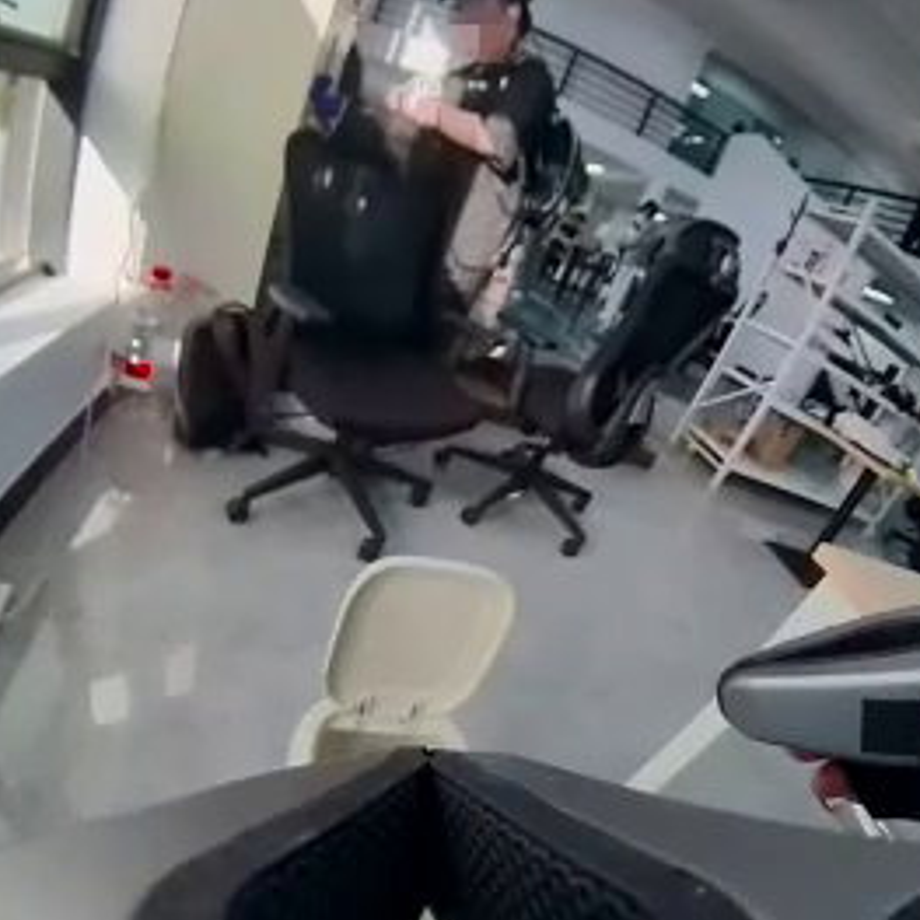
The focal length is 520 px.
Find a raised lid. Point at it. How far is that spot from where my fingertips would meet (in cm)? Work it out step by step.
Where the fingertips would meet: at (453, 731), depth ≈ 11.0 cm
Raised lid: at (421, 641), depth ≈ 58.5 cm
Forward = object depth - fingertip depth = 58.5 - 11.0 = 47.5 cm
Right of the fingertips ≈ -0.3 cm
Down from the fingertips ≈ 12.0 cm
Distance = √(forward² + right² + down²) = √(47.5² + (-0.3)² + 12.0²) = 49.0 cm
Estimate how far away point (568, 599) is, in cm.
158.0
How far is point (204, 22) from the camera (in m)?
1.12
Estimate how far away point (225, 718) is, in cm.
91.7
